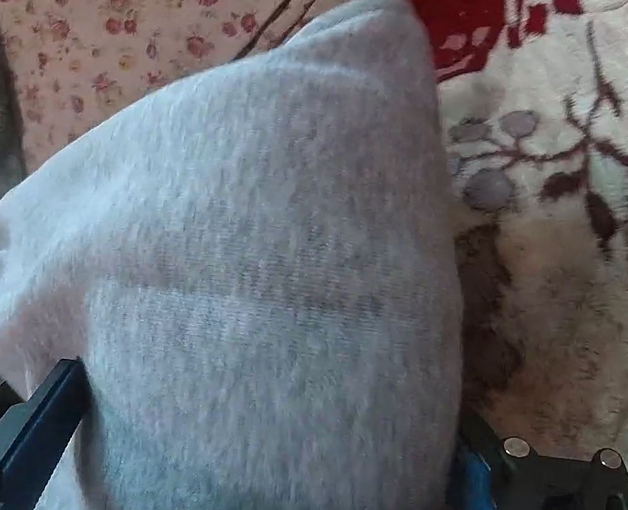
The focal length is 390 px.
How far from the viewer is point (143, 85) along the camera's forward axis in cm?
40.9

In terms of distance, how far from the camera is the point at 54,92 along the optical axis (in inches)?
17.69

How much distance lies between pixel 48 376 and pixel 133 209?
0.054m

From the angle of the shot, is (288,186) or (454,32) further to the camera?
(454,32)

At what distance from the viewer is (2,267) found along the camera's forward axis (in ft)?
0.437

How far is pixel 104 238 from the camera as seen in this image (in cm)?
9.1

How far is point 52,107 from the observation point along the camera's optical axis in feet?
1.532

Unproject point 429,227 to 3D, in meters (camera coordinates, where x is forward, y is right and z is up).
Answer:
(0.099, 0.031, 0.007)

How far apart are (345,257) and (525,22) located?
228 millimetres

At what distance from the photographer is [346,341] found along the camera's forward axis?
0.083 metres

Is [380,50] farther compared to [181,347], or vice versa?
[380,50]

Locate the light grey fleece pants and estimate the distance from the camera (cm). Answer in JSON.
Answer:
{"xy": [248, 272], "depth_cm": 8.4}

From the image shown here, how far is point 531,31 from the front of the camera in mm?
187

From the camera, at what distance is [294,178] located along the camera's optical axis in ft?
0.293

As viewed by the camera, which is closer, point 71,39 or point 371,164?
point 371,164

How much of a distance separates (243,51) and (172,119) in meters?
0.317

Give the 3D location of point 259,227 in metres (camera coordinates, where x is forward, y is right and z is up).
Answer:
(0.086, -0.012, 0.006)

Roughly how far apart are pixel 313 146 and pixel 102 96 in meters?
0.478
